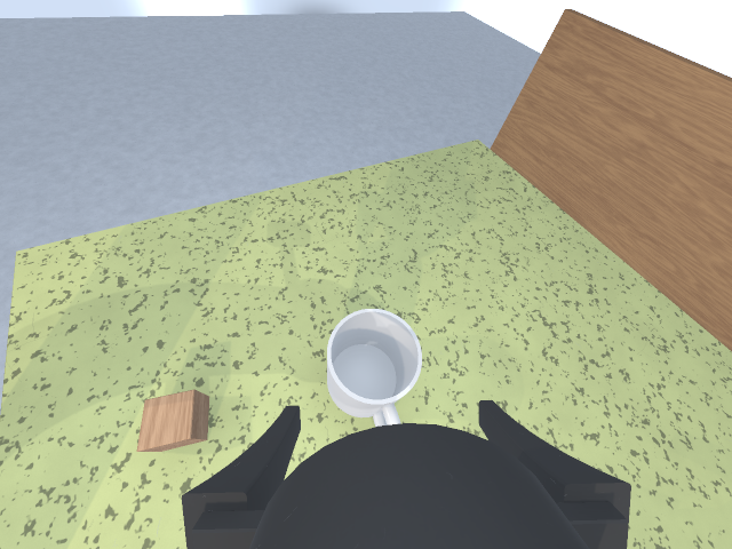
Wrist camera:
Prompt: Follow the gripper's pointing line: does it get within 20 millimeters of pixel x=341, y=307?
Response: Nope.

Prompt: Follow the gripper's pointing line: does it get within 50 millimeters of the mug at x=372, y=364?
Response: Yep.

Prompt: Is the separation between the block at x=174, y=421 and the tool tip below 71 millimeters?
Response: Nope.

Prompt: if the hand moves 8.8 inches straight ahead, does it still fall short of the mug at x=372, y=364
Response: Nope.

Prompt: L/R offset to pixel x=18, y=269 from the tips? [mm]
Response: Close to 386 millimeters to the left.

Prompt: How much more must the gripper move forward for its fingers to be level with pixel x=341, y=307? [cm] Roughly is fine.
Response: Approximately 18 centimeters.

